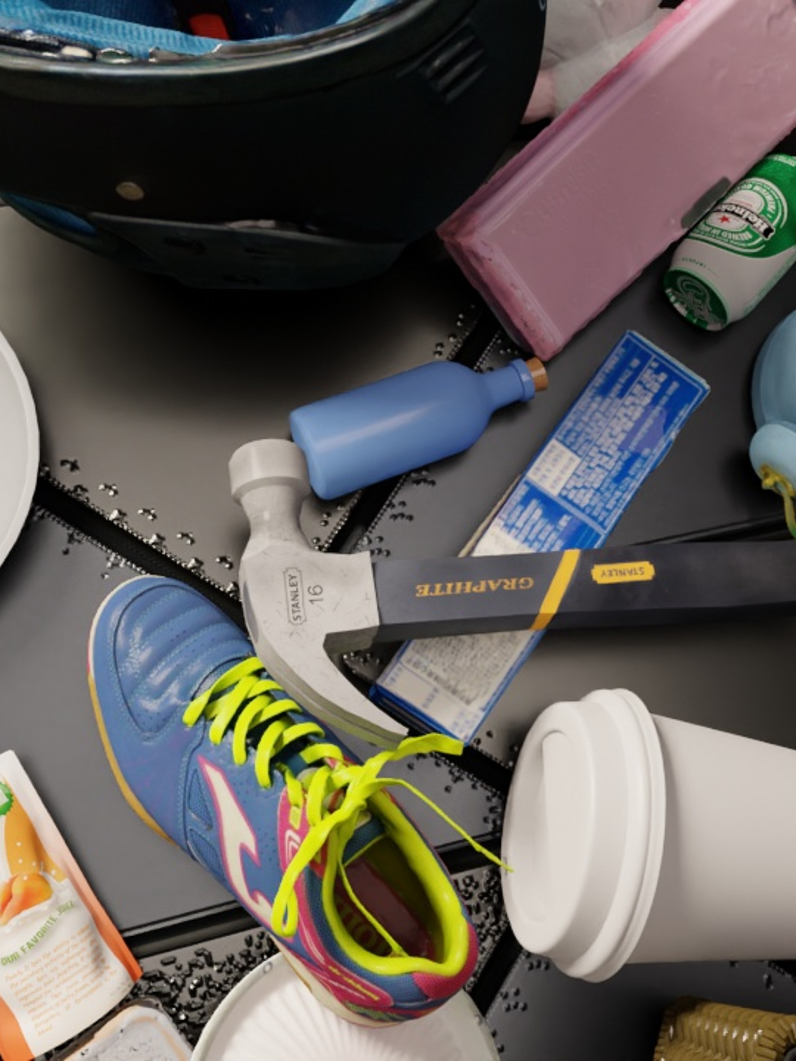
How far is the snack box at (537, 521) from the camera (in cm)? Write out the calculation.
Edges: (665, 352), (413, 724)
True size parallel to the image plane ≈ 22.6 cm
Size in the image = √((665 - 413)² + (724 - 352)²) = 449 px
Focal length ≈ 1350 px
Distance = focal length · true size / size in the image = 1350 · 22.6 / 449 = 68.0 cm
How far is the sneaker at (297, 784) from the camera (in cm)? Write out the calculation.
Edges: (109, 594), (476, 966)
True size parallel to the image plane ≈ 23.5 cm
Size in the image = √((476 - 109)² + (966 - 594)²) = 523 px
Distance = focal length · true size / size in the image = 1350 · 23.5 / 523 = 60.7 cm
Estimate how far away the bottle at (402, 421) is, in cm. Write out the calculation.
Edges: (304, 457), (546, 374)
True size parallel to the image plane ≈ 12.9 cm
Size in the image = √((546 - 304)² + (457 - 374)²) = 256 px
Distance = focal length · true size / size in the image = 1350 · 12.9 / 256 = 68.0 cm
